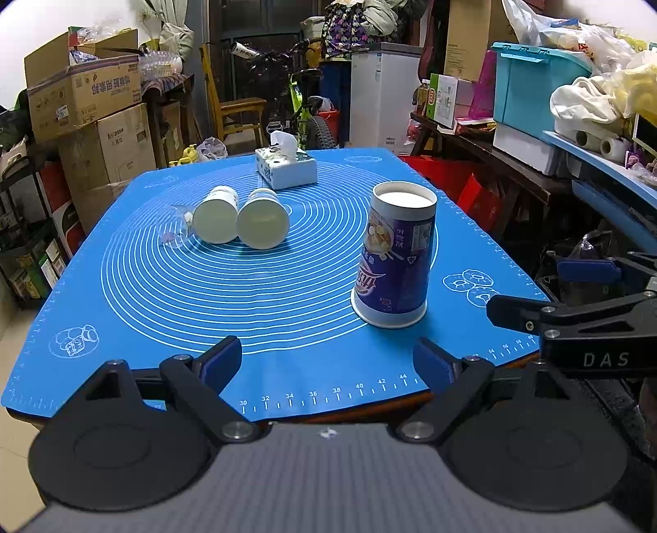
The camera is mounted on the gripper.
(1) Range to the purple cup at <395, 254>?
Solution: 24.9 centimetres.
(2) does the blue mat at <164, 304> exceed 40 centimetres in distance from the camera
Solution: No.
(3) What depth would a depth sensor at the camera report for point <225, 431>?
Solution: 5.7 centimetres.
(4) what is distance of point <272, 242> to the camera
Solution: 39.0 centimetres.
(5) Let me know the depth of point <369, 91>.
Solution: 156.4 centimetres.
